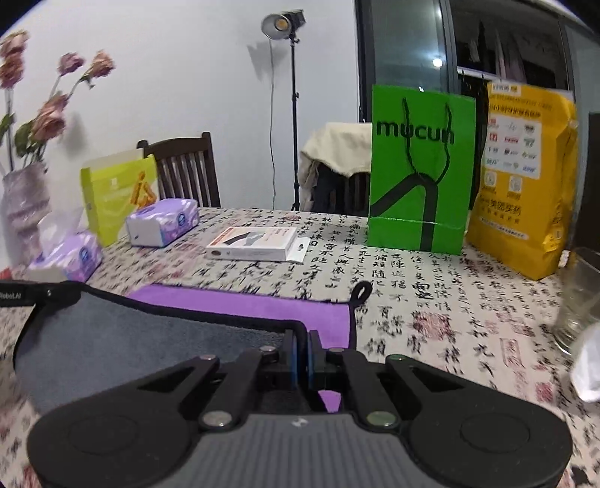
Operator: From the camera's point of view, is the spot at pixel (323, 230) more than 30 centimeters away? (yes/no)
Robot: Yes
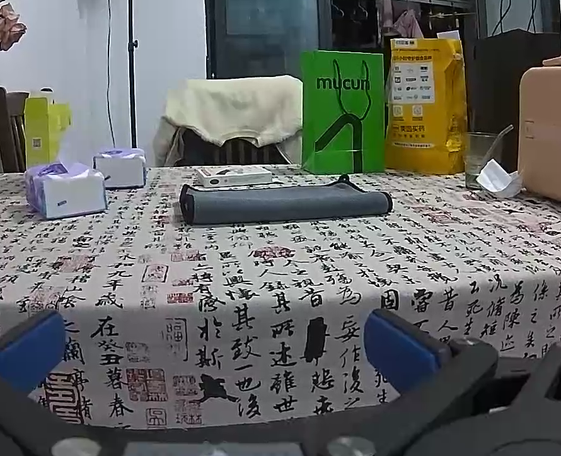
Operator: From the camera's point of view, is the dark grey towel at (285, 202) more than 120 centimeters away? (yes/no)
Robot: No
